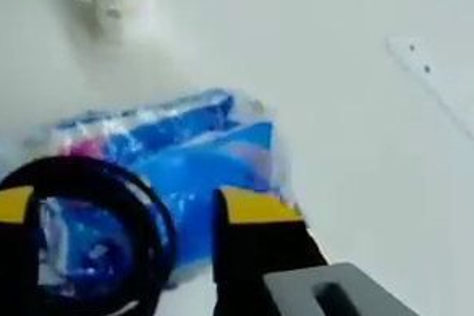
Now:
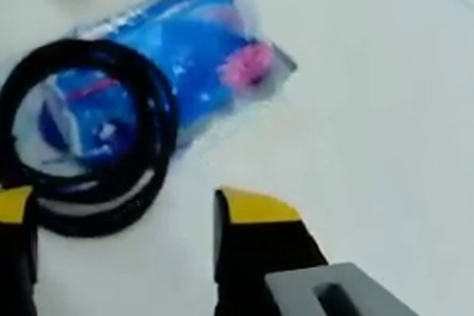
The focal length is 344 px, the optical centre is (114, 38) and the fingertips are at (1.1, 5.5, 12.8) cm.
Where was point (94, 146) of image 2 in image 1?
[82, 266]
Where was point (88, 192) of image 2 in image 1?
[73, 308]
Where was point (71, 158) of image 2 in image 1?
[56, 272]
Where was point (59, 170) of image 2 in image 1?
[44, 276]
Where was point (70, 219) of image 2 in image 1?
out of view
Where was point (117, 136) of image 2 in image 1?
[108, 260]
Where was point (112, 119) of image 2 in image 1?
[106, 239]
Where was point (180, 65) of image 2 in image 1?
[190, 200]
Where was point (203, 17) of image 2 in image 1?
[231, 153]
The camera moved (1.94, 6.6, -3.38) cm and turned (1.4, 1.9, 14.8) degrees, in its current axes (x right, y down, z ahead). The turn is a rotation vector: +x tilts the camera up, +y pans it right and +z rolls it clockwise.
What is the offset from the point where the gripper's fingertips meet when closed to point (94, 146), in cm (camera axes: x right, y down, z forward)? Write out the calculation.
In image 1: (82, 266)
Lens distortion: too large to triangulate
Depth ≈ 18.7 cm
Right of the camera ≈ -1.1 cm
Down from the camera ≈ 6.1 cm
From the fingertips = (right, down, depth) - fingertips = (-1.1, 6.1, 18.7) - (1.1, 5.5, 12.8) = (-2.2, 0.6, 5.9) cm
Between the fingers? no
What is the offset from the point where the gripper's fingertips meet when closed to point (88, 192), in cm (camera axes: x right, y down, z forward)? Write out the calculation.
In image 1: (73, 308)
Lens distortion: too large to triangulate
Depth ≈ 16.7 cm
Right of the camera ≈ -1.4 cm
Down from the camera ≈ 8.0 cm
From the fingertips = (right, down, depth) - fingertips = (-1.4, 8.0, 16.7) - (1.1, 5.5, 12.8) = (-2.5, 2.5, 3.9) cm
Between the fingers? no
